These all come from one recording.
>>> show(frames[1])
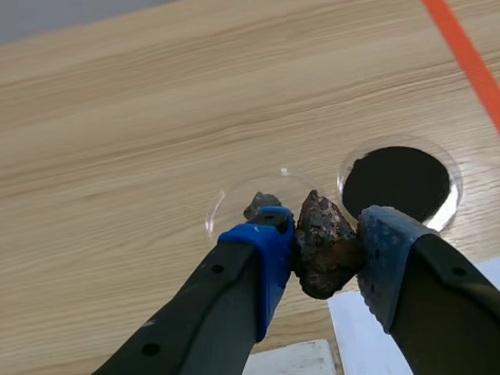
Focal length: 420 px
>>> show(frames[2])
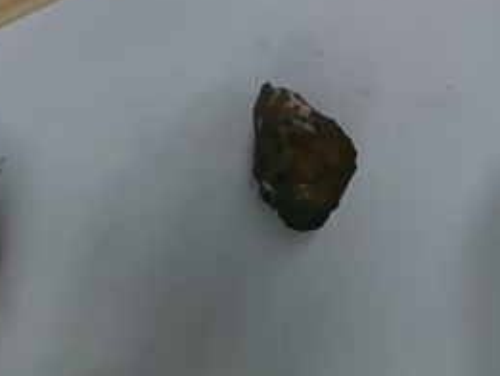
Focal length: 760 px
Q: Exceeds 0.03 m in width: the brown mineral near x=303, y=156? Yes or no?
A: No
